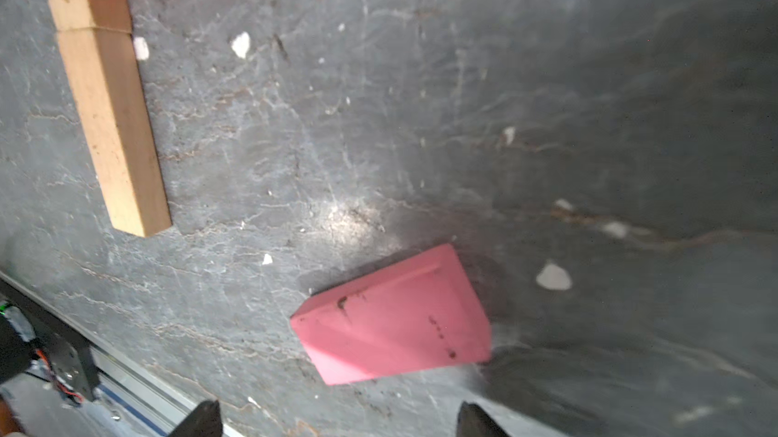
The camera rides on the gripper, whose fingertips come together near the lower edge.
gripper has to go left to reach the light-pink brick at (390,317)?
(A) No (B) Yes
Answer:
A
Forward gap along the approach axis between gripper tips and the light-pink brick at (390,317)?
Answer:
1.0 cm.
